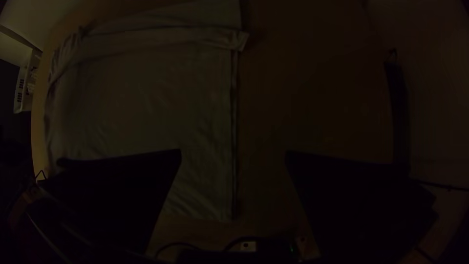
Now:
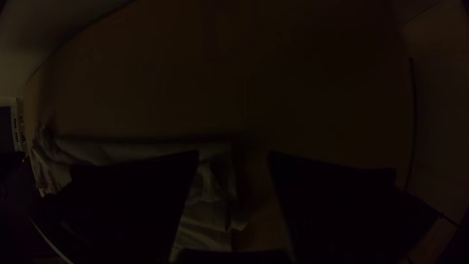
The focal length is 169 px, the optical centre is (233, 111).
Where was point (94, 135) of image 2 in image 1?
[142, 12]
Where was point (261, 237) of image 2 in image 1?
[261, 65]
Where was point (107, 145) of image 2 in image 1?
[152, 13]
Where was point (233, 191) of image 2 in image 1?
[239, 20]
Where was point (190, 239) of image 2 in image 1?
[196, 67]
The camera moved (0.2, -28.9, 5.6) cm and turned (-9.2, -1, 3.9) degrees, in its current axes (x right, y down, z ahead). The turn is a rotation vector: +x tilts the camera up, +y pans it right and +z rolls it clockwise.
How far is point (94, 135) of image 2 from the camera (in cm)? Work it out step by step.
In image 1: (142, 12)
Lens distortion: too large to triangulate
Depth by eye ≈ 19.6 cm
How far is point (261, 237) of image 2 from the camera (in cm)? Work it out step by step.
In image 1: (261, 65)
Lens distortion: too large to triangulate
Depth by eye ≈ 18.2 cm
